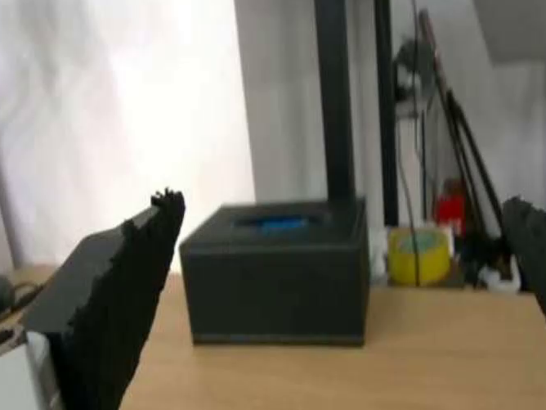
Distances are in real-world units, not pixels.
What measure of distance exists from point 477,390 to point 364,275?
0.452 feet

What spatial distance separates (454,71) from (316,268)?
236.6 centimetres

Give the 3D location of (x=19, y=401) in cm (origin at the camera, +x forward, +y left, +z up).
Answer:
(6.7, 4.0, -2.4)

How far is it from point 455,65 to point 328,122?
211.4cm

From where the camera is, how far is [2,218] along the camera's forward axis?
802 mm

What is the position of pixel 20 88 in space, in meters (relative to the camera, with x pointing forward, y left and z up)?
(0.731, 0.437, 0.152)

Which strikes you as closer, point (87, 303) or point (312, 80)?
point (87, 303)

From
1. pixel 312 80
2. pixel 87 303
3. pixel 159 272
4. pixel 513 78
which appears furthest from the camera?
pixel 513 78

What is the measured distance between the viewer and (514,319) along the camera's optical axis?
420 millimetres

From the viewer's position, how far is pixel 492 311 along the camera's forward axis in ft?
1.431

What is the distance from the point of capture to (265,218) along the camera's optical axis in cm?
49.2

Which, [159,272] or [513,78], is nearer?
[159,272]

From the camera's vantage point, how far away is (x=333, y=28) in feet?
1.976

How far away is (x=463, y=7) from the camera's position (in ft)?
7.542

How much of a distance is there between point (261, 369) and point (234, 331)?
0.164 feet

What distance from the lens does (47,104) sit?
2.335ft

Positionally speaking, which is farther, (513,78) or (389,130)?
(513,78)

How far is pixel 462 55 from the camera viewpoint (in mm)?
2354

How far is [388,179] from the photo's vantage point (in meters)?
1.168

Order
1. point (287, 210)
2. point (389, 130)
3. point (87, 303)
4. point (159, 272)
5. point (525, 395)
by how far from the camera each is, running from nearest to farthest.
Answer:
point (87, 303)
point (159, 272)
point (525, 395)
point (287, 210)
point (389, 130)

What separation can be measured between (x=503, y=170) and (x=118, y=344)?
2738 mm

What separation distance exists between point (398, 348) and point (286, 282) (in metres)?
0.131

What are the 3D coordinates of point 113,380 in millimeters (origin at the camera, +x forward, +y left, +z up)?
(91, 35, -29)
